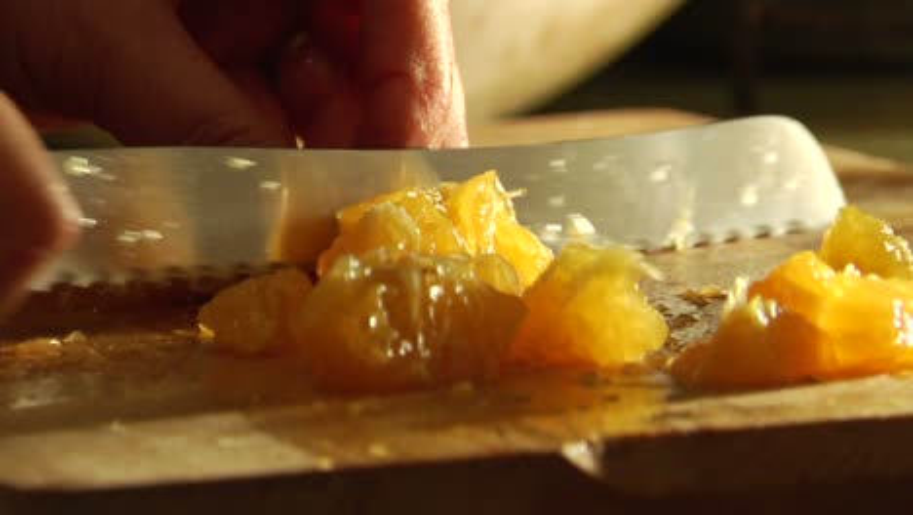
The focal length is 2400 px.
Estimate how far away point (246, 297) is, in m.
0.504
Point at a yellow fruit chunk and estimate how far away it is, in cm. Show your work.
Location: (441, 227)
Edges: (340, 223), (551, 252)
Span in the image = sqrt((551 - 340)**2 + (252 - 223)**2) = 213 px
True span ~ 4.7 cm
Depth = focal length * true span / span in the image = 2400 * 4.7 / 213 = 53.0 cm
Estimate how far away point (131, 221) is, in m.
0.535
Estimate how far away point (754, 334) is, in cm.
46.6
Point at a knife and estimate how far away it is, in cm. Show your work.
Location: (553, 205)
Edges: (84, 217), (833, 176)
Span in the image = sqrt((833 - 84)**2 + (217 - 176)**2) = 750 px
True span ~ 17.6 cm
Depth = focal length * true span / span in the image = 2400 * 17.6 / 750 = 56.3 cm
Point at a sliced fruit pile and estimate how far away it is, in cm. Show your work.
Location: (441, 297)
Edges: (203, 309), (640, 293)
Span in the image = sqrt((640 - 203)**2 + (309 - 293)**2) = 437 px
True span ~ 8.8 cm
Depth = focal length * true span / span in the image = 2400 * 8.8 / 437 = 48.3 cm
